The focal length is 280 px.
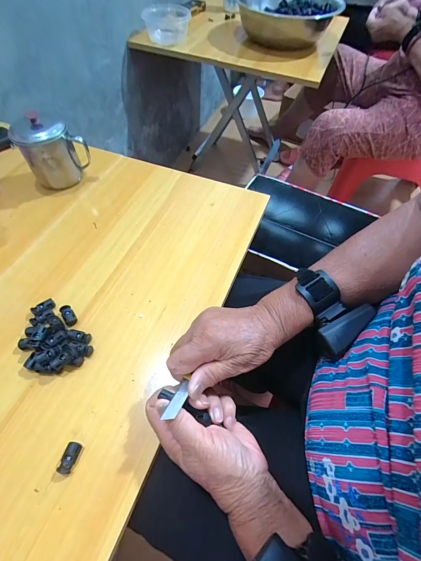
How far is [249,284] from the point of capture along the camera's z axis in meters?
0.417

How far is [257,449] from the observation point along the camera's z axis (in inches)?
10.07

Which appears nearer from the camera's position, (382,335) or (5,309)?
(382,335)

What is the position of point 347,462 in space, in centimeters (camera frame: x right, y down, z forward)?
(10.7, 14.3, 20.4)

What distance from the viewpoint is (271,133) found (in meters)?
1.428

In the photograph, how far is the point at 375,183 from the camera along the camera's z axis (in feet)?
4.365

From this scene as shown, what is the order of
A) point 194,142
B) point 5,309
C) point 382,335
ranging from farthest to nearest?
1. point 194,142
2. point 5,309
3. point 382,335

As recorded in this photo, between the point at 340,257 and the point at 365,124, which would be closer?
the point at 340,257

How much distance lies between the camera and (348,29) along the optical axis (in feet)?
3.767

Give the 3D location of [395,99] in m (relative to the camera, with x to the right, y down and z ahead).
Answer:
(0.565, -0.545, 0.870)

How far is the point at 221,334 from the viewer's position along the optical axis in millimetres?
266

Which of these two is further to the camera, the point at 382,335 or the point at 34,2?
the point at 34,2

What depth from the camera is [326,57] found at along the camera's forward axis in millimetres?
884

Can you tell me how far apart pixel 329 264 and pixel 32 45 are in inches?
29.65

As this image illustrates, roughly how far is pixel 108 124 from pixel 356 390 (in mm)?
975

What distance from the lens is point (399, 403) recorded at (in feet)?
0.622

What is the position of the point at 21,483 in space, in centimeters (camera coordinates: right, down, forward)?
(-18.1, 19.5, 25.8)

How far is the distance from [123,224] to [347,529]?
44.6cm

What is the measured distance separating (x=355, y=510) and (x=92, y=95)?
39.37 inches

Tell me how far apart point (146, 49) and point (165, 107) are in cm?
31.9

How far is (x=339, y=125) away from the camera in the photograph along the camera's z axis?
2.620 feet

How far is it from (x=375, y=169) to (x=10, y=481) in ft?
4.163

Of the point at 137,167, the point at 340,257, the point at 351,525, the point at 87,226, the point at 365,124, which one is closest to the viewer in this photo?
the point at 351,525
